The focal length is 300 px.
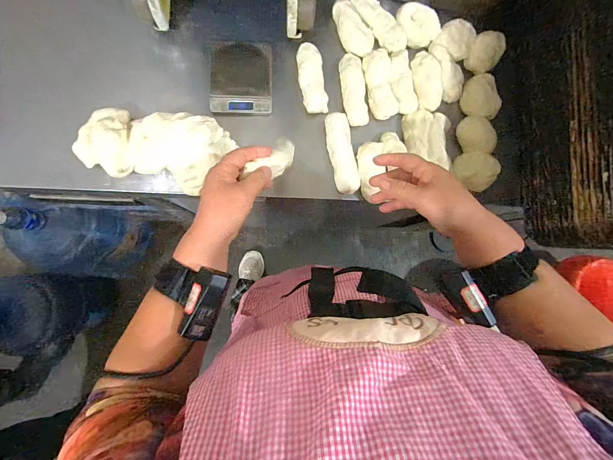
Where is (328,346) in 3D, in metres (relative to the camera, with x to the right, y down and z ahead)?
(0.018, 0.092, 0.238)

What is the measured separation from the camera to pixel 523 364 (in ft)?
0.750

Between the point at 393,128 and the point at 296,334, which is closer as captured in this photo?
the point at 296,334

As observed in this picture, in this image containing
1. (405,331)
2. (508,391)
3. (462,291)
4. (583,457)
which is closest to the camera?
(583,457)

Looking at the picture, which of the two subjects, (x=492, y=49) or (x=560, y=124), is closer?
(x=560, y=124)

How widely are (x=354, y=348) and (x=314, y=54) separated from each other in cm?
49.2

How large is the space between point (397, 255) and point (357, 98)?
0.920 metres

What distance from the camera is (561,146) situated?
47.1 centimetres

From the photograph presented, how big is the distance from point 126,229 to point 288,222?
2.031 feet

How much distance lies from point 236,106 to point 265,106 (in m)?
0.049

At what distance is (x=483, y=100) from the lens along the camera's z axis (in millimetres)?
536

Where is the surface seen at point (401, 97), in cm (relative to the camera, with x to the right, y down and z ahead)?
(16.8, -23.5, 53.6)

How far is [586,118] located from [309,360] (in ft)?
1.676

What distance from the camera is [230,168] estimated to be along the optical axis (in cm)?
35.5

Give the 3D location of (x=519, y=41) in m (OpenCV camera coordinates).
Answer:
(0.372, -0.329, 0.529)

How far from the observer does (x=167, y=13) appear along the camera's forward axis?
1.664ft

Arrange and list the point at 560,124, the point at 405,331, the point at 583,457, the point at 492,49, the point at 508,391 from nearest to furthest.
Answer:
the point at 583,457 < the point at 508,391 < the point at 405,331 < the point at 560,124 < the point at 492,49

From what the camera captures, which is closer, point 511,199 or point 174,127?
point 174,127

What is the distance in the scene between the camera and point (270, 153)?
0.388 m

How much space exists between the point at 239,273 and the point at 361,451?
1.110 metres

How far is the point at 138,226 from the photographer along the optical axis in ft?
3.768

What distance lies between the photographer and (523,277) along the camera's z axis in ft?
1.037

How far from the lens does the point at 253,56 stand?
0.530m
